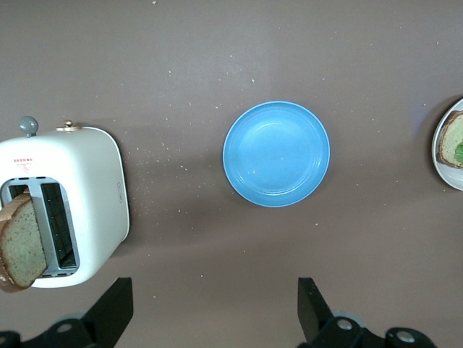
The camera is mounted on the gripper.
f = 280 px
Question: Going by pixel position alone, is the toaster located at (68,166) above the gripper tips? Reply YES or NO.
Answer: YES

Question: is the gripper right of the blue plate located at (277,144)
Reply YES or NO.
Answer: NO

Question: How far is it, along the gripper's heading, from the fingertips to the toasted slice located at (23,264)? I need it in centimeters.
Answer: 18.3 centimeters

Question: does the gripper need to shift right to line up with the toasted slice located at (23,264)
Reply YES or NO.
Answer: NO

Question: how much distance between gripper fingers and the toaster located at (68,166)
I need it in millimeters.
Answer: 302 millimeters

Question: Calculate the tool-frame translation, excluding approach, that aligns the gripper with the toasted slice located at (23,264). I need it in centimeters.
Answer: 25.7 centimeters left, 6.5 centimeters down

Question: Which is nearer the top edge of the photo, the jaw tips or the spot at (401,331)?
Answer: the jaw tips

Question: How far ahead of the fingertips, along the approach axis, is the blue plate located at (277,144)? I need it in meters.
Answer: 0.374 meters

